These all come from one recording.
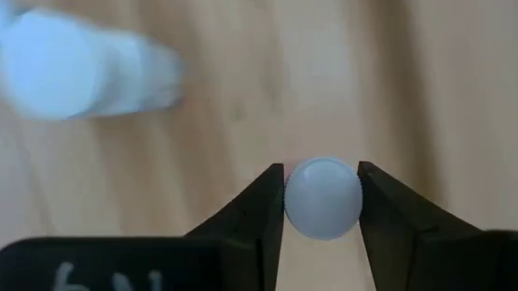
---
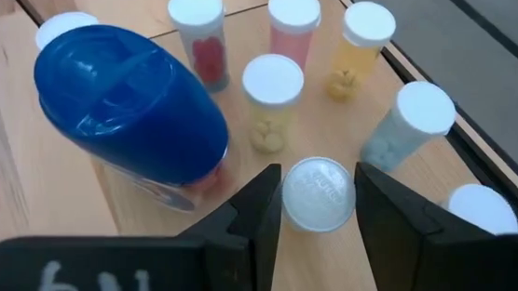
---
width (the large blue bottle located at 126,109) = 4 cm
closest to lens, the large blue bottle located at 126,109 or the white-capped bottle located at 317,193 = the large blue bottle
